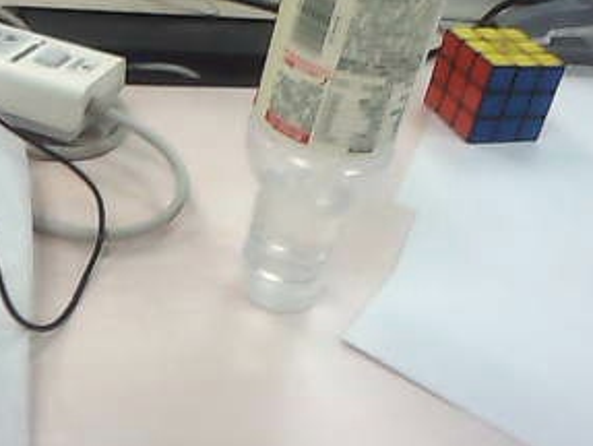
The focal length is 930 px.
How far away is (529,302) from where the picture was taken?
49.5cm

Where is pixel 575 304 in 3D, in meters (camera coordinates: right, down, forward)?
(0.140, 0.040, 0.503)

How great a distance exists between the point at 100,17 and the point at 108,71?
160mm

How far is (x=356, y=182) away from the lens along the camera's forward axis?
1.301ft

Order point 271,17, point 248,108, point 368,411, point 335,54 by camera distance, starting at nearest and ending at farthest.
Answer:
point 335,54
point 368,411
point 248,108
point 271,17

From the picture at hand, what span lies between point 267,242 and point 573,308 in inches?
6.81

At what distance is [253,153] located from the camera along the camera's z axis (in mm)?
402

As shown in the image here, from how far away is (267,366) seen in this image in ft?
1.347

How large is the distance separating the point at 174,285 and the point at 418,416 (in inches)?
4.78

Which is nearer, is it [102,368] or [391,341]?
[102,368]

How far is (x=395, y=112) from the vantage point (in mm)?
378

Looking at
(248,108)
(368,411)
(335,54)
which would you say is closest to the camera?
(335,54)

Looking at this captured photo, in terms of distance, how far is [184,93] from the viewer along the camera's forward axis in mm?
598

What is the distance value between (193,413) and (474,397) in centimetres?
12.6

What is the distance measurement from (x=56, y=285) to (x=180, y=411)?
0.086 meters

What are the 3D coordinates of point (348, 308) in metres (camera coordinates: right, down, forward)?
(0.024, 0.040, 0.455)

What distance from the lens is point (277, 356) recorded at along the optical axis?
1.372ft

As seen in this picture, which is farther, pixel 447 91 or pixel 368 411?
pixel 447 91

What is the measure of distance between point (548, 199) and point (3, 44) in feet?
1.104

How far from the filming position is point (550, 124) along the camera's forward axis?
68.0 cm

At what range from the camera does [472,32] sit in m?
0.636

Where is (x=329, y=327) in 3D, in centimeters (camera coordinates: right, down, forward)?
(1.5, 4.7, 44.2)

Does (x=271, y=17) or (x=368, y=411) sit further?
(x=271, y=17)
